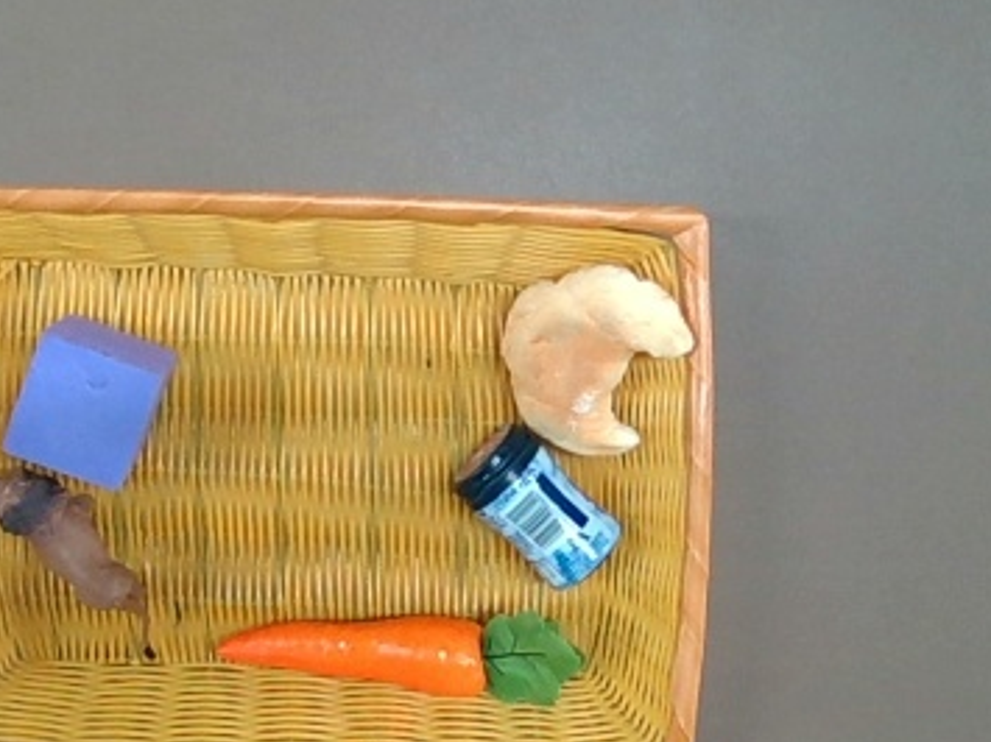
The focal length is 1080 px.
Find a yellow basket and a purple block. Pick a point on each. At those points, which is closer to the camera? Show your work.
Yellow basket: at (330, 324), depth ≈ 56.6 cm
Purple block: at (93, 383), depth ≈ 50.8 cm
Comparison: 50.8 < 56.6
Closer to the camera: purple block
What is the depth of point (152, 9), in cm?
54.8
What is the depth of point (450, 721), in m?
0.562
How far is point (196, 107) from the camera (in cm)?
55.5
